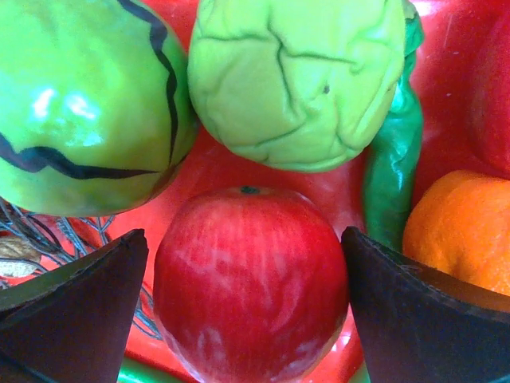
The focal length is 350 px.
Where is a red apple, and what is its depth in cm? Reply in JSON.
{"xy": [250, 295], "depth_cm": 10.5}
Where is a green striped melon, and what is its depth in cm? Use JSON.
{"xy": [59, 104], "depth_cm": 8.7}
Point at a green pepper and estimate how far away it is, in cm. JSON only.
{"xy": [394, 159], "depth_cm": 13.6}
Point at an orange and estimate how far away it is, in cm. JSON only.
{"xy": [497, 239], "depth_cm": 10.0}
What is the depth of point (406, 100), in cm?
12.8
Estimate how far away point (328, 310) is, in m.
0.114
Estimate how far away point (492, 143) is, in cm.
10.4
